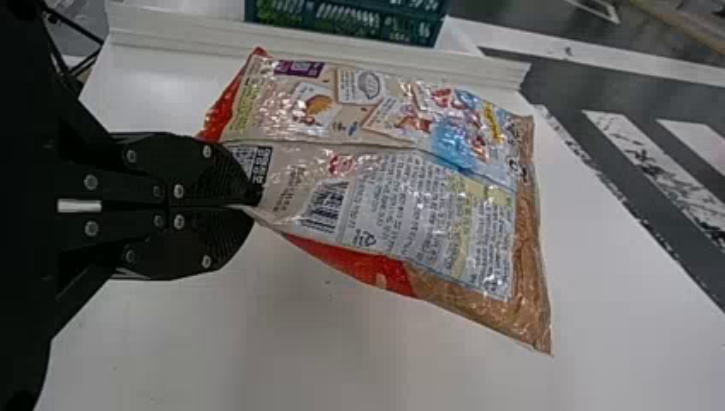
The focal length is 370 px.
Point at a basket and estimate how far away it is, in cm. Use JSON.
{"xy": [404, 21], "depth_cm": 56.4}
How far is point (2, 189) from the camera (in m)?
0.113
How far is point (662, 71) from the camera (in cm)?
375.8
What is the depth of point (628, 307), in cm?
33.9
